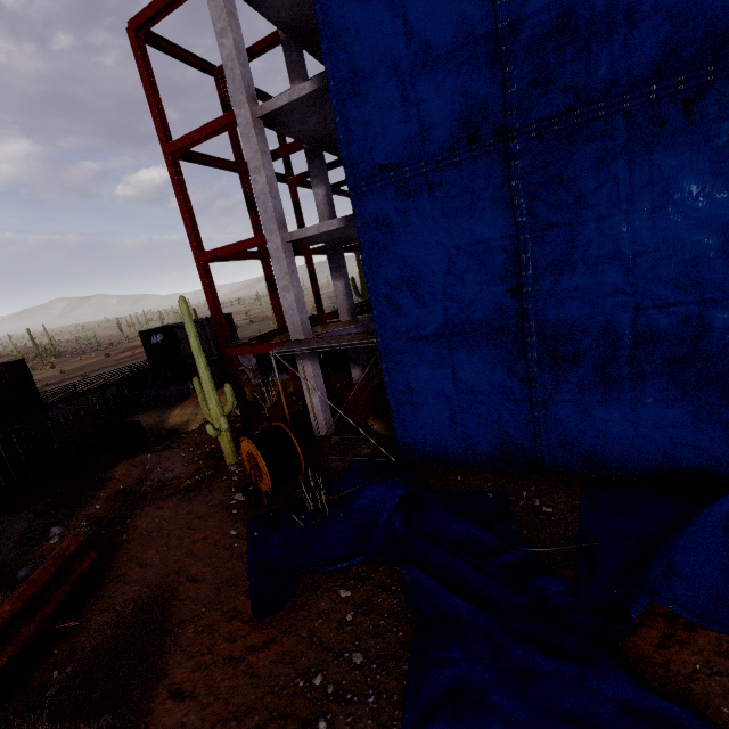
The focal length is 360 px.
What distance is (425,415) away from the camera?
10492 millimetres

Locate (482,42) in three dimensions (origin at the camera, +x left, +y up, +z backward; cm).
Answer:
(-241, 657, -744)

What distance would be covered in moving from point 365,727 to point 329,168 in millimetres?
21330

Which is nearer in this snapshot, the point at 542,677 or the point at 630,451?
the point at 542,677

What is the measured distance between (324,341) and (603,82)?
8.88 m

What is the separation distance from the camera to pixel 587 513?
25.7 ft

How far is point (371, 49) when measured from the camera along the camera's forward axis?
8297 millimetres

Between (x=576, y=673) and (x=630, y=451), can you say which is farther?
(x=630, y=451)

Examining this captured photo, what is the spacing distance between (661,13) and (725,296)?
17.0 ft

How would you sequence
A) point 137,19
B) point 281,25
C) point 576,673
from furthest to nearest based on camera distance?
point 281,25 > point 137,19 > point 576,673

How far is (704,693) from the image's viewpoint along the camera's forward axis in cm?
460

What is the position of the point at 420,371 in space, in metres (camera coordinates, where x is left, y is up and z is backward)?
(-1.57, -0.21, -10.15)

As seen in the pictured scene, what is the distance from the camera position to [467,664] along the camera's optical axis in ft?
17.4

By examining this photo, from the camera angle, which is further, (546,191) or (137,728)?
(546,191)

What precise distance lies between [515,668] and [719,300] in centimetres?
760

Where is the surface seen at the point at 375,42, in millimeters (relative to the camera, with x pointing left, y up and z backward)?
(-244, 7263, -8227)

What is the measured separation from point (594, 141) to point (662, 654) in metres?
8.70

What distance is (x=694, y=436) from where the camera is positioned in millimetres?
7953

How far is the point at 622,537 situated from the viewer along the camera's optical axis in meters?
7.06

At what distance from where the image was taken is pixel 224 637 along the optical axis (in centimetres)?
672

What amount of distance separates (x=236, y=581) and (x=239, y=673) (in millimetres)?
2153

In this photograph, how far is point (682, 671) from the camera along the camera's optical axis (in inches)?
191

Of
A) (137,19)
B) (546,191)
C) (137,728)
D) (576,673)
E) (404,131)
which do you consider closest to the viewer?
(576,673)
